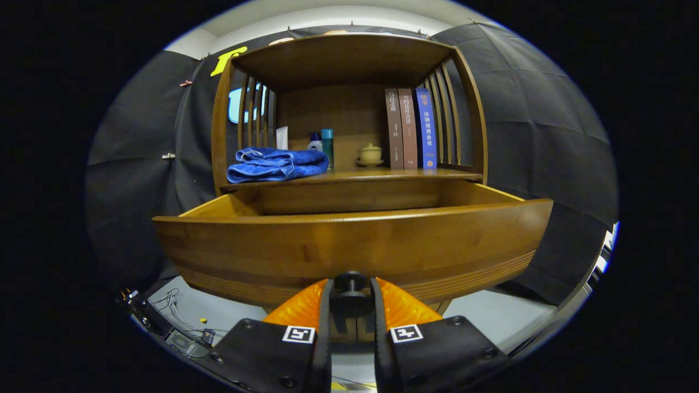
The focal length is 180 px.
Q1. How much distance separates the camera from the surface at (427, 95)? Tell me briefly.
A1. The camera sees the surface at (427, 95) at a depth of 40.2cm.

Q2. Range to the surface at (227, 256)? Tell me briefly.
A2. The camera sees the surface at (227, 256) at a depth of 14.5cm.

Q3. Find the distance between the surface at (280, 97) and the surface at (427, 95). Tell me briefly.
A3. The actual distance between the surface at (280, 97) and the surface at (427, 95) is close to 51.3cm.

Q4. how far the surface at (304, 113) from the surface at (301, 255)
Tell me briefly.
A4. The surface at (304, 113) and the surface at (301, 255) are 61.0cm apart.

Q5. Please report the distance between the lens and the surface at (280, 97). Tell me briefly.
A5. Measured from the camera, the surface at (280, 97) is 56.9cm away.

Q6. Could you tell me how far apart the surface at (221, 106) and the surface at (227, 256) really are? Tell me briefly.
A6. Between the surface at (221, 106) and the surface at (227, 256), the distance is 34.4cm.

